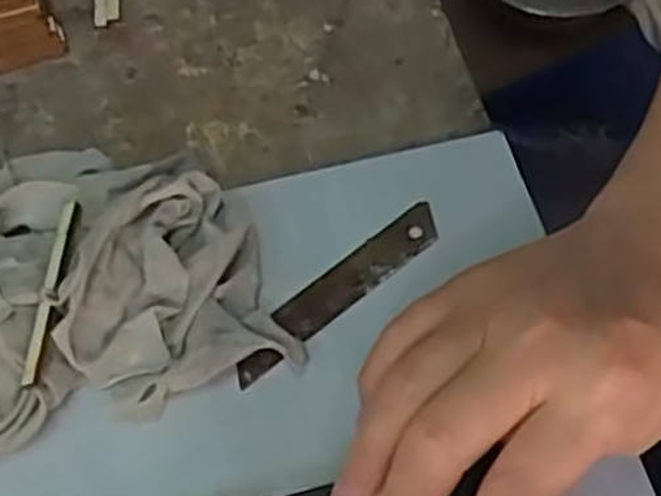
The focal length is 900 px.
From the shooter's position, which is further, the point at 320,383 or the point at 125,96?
the point at 125,96

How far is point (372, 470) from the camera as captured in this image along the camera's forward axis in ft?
0.92

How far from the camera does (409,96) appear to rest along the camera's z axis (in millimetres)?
416

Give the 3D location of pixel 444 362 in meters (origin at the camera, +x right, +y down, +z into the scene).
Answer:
(0.035, 0.036, 0.276)

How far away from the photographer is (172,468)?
1.039 ft

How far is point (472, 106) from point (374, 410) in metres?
0.18

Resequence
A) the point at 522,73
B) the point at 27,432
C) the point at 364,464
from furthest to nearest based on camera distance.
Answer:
1. the point at 522,73
2. the point at 27,432
3. the point at 364,464

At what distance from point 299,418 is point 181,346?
52 mm

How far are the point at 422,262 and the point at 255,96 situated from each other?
124 mm

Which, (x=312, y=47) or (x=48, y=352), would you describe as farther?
(x=312, y=47)

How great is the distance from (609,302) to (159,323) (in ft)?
0.53

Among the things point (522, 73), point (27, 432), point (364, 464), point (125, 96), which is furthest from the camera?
point (522, 73)

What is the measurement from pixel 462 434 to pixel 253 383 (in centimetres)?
9.8

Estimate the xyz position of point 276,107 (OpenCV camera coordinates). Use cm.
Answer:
(-2.5, -6.5, 41.8)

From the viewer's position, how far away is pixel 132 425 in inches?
12.71

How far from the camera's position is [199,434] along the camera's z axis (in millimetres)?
323

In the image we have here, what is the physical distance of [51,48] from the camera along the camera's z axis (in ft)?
1.42

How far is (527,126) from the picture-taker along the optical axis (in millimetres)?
967

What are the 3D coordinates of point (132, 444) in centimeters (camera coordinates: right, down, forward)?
(-7.2, 7.1, 32.0)

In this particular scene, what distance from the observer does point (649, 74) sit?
3.176 ft

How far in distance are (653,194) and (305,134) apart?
0.520ft

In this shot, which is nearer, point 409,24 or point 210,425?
point 210,425

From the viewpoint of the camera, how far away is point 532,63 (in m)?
0.89
